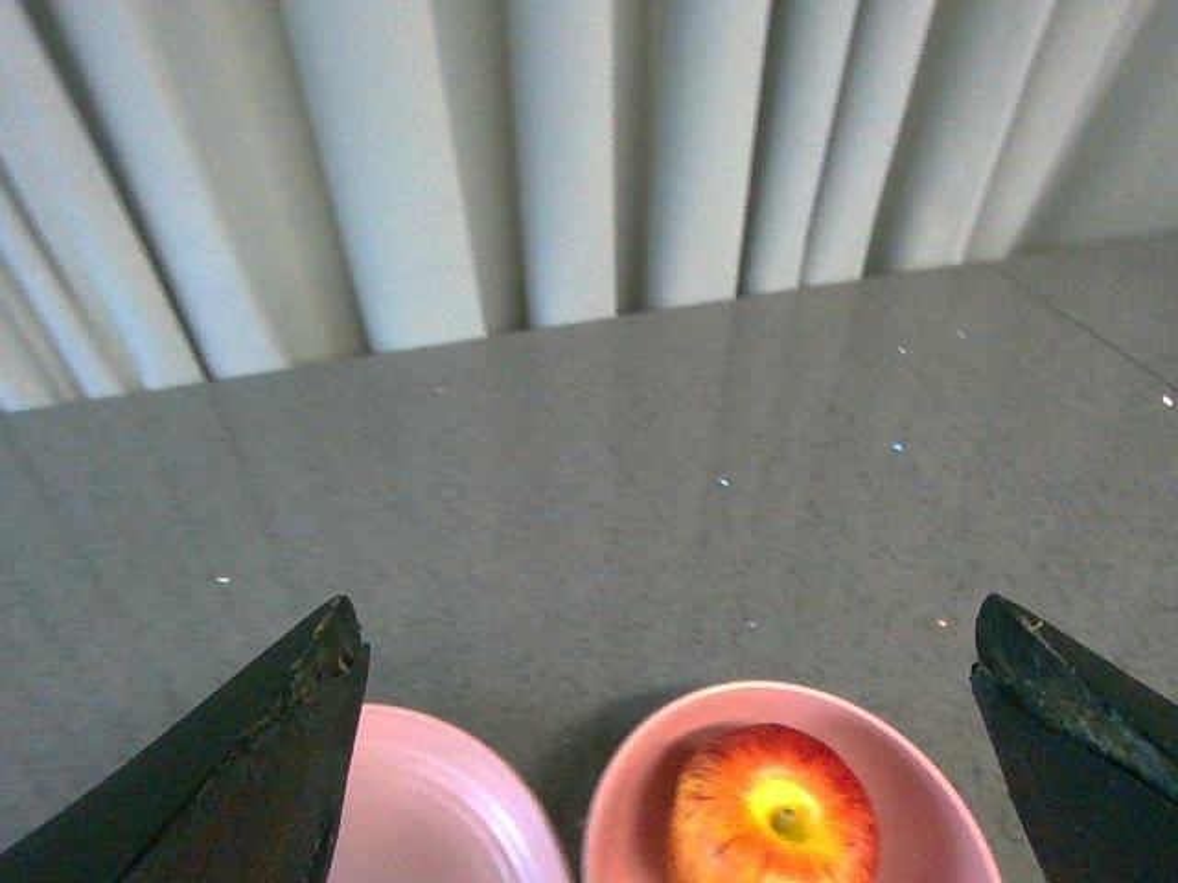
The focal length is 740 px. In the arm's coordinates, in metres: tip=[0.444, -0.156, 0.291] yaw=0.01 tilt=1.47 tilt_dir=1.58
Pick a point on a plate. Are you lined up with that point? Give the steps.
Plate: at (435, 808)
Going straight down, the gripper lands: below the picture
Gap right in the picture ≈ -0.066 m
Gap up in the picture ≈ 0.086 m
Picture right, in the arm's axes = (cos(yaw), sin(yaw)) = (cos(0.01), sin(0.01)) = (1.000, 0.010)
Picture up, in the arm's axes = (-sin(yaw), cos(yaw)) = (-0.010, 1.000)
Move = gap right * picture right + gap up * picture up = -0.066 * (1.000, 0.010) + 0.086 * (-0.010, 1.000) = (-0.067, 0.085) m
New position = tip + move = (0.444, -0.156) + (-0.067, 0.085) = (0.377, -0.071) m
Length of the move = sqrt((-0.067)^2 + 0.085^2) = 0.108 m
Lined up (within 0.02 m)? 0.108 >= 0.02, so no
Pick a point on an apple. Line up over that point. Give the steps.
Apple: at (770, 808)
Going straight down, the gripper lands: below the picture
Gap right in the picture ≈ 0.056 m
Gap up in the picture ≈ 0.060 m
Picture right, in the arm's axes = (cos(yaw), sin(yaw)) = (cos(0.01), sin(0.01)) = (1.000, 0.010)
Picture up, in the arm's axes = (-sin(yaw), cos(yaw)) = (-0.010, 1.000)
Move = gap right * picture right + gap up * picture up = 0.056 * (1.000, 0.010) + 0.060 * (-0.010, 1.000) = (0.055, 0.061) m
New position = tip + move = (0.444, -0.156) + (0.055, 0.061) = (0.499, -0.095) m
Length of the move = sqrt(0.055^2 + 0.061^2) = 0.082 m
Lined up before moving (within 0.02 m)? 0.082 >= 0.02, so no
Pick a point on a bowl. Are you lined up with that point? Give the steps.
Bowl: at (930, 836)
Going straight down, the gripper lands: below the picture
Gap right in the picture ≈ 0.115 m
Gap up in the picture ≈ 0.059 m
Picture right, in the arm's axes = (cos(yaw), sin(yaw)) = (cos(0.01), sin(0.01)) = (1.000, 0.010)
Picture up, in the arm's axes = (-sin(yaw), cos(yaw)) = (-0.010, 1.000)
Move = gap right * picture right + gap up * picture up = 0.115 * (1.000, 0.010) + 0.059 * (-0.010, 1.000) = (0.114, 0.060) m
New position = tip + move = (0.444, -0.156) + (0.114, 0.060) = (0.558, -0.096) m
Length of the move = sqrt(0.114^2 + 0.060^2) = 0.129 m
Lined up (within 0.02 m)? 0.129 >= 0.02, so no
